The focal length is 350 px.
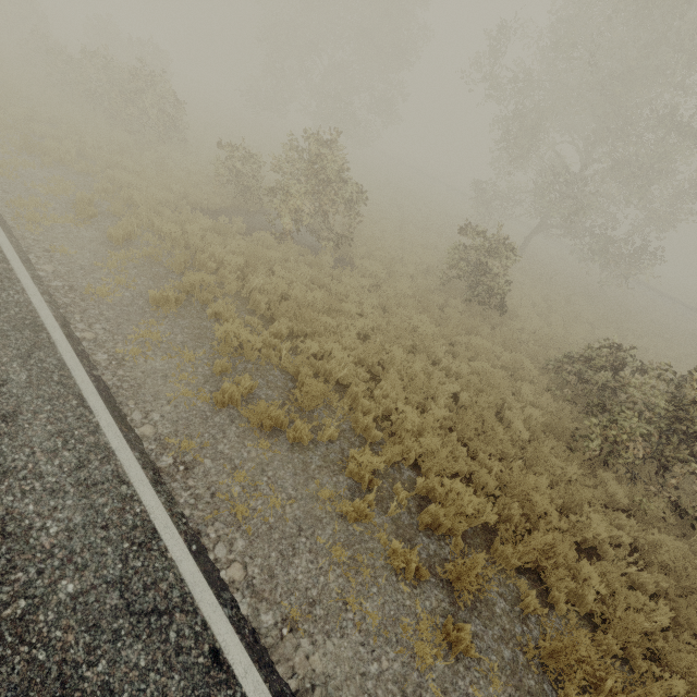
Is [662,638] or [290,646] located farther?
[662,638]

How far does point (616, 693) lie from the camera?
14.4 ft

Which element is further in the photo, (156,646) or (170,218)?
(170,218)

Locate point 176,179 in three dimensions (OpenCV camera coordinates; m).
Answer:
(-6.22, -6.14, 12.63)

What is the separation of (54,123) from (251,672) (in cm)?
1958

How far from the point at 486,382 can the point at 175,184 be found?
1292 cm

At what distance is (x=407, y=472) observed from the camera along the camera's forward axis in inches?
241

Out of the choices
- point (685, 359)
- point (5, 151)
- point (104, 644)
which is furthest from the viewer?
point (685, 359)

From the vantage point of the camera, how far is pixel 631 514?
7441mm

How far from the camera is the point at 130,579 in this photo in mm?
3500

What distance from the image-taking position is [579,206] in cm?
1712

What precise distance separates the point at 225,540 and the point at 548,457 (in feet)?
20.0

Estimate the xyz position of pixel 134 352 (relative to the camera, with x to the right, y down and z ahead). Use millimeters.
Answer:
(-3677, 65, 5988)

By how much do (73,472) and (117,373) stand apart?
191cm

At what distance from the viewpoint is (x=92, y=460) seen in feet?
14.0

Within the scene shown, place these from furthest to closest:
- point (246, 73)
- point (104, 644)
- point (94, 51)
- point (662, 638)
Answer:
point (246, 73) → point (94, 51) → point (662, 638) → point (104, 644)

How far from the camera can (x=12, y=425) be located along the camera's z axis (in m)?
4.26

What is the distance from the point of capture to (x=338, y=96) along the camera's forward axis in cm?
2683

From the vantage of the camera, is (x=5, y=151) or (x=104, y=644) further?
(x=5, y=151)

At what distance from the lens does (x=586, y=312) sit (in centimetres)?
1788

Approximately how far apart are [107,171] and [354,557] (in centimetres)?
1363
